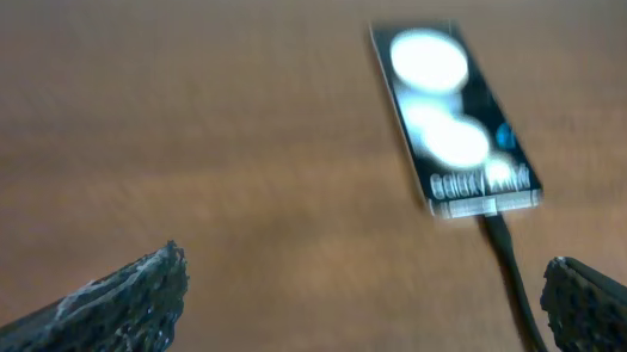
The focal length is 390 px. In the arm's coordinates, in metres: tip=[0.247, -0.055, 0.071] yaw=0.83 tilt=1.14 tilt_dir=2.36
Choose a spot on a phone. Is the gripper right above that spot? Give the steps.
Phone: at (474, 172)
Going straight down, the gripper lands at: (352, 348)
Offset right in the image ≈ 0.066 m
Offset up in the image ≈ 0.092 m
Image right, in the arm's axes = (cos(yaw), sin(yaw)) = (cos(0.83), sin(0.83)) = (0.675, 0.738)
Image up, in the arm's axes = (-sin(yaw), cos(yaw)) = (-0.738, 0.675)
Move = offset right × image right + offset up × image up = 0.066 × (0.675, 0.738) + 0.092 × (-0.738, 0.675) = (-0.023, 0.111) m
Target = tip + move = (0.247, -0.055) + (-0.023, 0.111) = (0.224, 0.056) m
Distance to move = √((-0.023)² + 0.111²) = 0.113 m
Lined up (within 0.02 m)? 0.113 ≥ 0.02, so no
